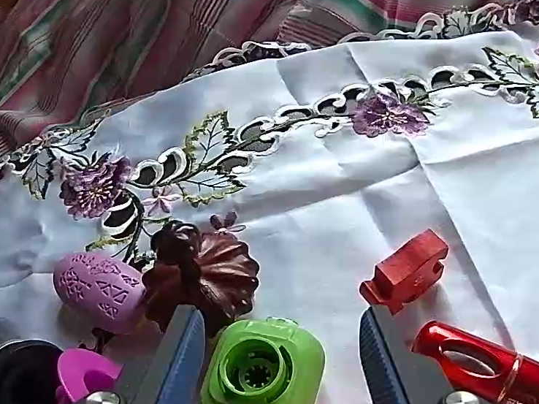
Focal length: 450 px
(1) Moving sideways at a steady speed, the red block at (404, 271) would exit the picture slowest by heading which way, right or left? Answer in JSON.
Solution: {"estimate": "left"}
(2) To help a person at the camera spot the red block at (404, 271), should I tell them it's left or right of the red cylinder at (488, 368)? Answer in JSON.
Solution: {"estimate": "left"}
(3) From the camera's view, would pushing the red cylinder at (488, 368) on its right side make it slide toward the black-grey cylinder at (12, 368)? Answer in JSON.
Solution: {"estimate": "yes"}
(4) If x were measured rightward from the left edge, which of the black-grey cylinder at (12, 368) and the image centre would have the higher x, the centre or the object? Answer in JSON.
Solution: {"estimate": "the centre"}
